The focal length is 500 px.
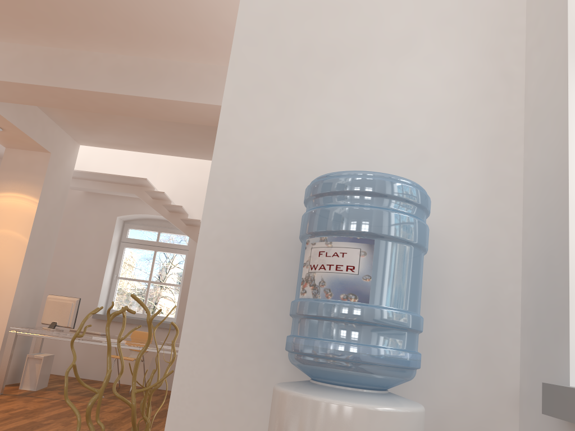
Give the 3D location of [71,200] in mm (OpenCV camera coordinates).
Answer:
(-3689, -263, 8487)

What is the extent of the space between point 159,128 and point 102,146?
1.45 m

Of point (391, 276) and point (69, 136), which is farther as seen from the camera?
point (69, 136)

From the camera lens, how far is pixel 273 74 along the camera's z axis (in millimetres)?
1897

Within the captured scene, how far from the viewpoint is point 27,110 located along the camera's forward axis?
5986 mm

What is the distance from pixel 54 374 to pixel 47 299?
212cm

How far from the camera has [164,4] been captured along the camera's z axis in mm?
3856

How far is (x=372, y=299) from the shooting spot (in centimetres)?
126

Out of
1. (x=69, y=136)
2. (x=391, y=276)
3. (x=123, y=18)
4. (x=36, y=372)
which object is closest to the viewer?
(x=391, y=276)

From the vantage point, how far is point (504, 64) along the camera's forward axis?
74.5 inches

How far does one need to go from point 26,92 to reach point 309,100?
4.02 metres

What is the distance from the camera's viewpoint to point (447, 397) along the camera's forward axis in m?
1.61

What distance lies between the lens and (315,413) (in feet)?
3.91

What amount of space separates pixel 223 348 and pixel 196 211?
6.89 metres

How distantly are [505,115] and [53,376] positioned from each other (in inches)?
305

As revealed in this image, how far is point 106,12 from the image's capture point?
4052 mm

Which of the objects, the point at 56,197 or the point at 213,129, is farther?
the point at 56,197

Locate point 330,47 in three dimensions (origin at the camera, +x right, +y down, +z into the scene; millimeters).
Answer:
(166, -646, 1920)

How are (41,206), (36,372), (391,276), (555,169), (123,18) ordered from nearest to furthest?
(391,276), (555,169), (123,18), (36,372), (41,206)

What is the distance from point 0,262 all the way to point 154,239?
4235mm

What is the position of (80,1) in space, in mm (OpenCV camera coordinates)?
(-1654, -1703, 3969)

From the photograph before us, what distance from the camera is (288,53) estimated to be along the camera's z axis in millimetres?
1918

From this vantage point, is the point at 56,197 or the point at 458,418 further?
the point at 56,197
